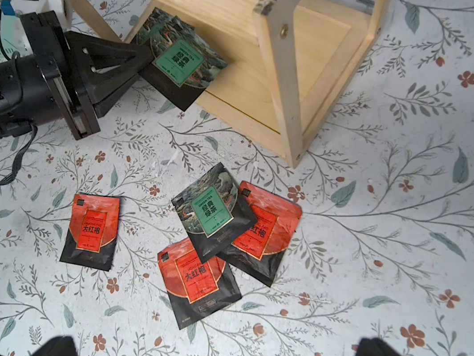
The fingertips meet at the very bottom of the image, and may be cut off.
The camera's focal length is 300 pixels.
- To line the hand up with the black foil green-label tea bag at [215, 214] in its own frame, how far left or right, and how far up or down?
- The gripper should go 0.7cm left and 10.3cm down.
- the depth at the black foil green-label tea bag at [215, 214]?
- Its depth is about 35.6cm.
